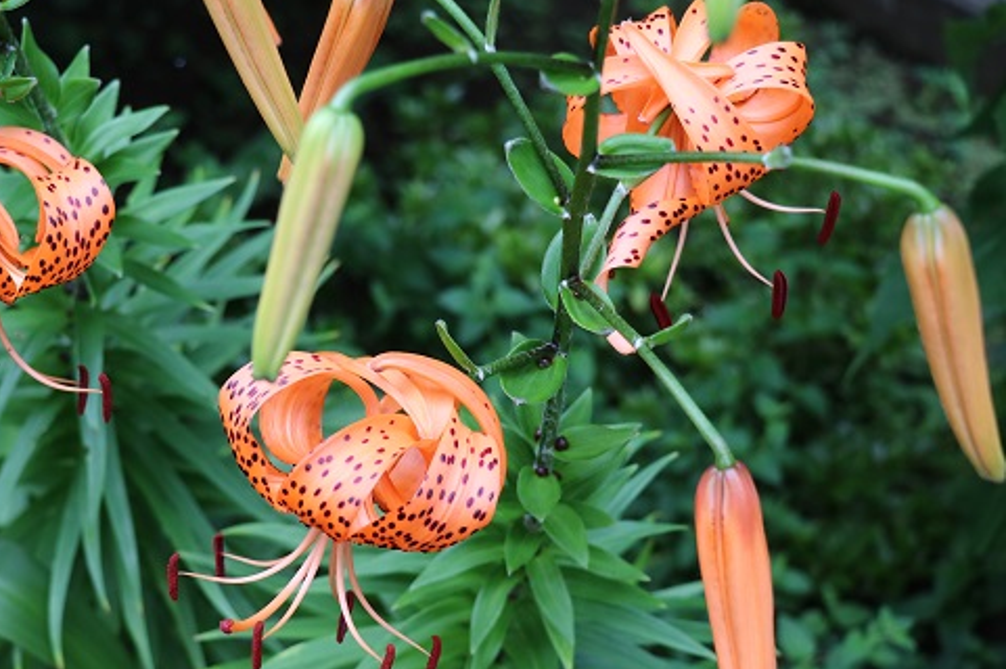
**Which is nearer to us in this shot, the stamen at <735, 247> or the lily bud at <741, 621>?**
lily bud

**For this photo, is the surface at <756, 24> or the surface at <605, 584> closer to the camera?**
surface at <756, 24>

**Is the pale filament at <260, 563> at less than 1.4 m from the camera? Answer yes or no.**
Yes.

**Find the depth of the surface at <456, 483>. Give it in meters. Number only.**
0.610

**Give me the depth of the surface at <712, 122>. Give it in meters. Number only.**
0.616

**I'm wondering how far the pale filament at <260, 563> is from the lily bud at <741, 621>. Give it in meters. Number only.**
0.149

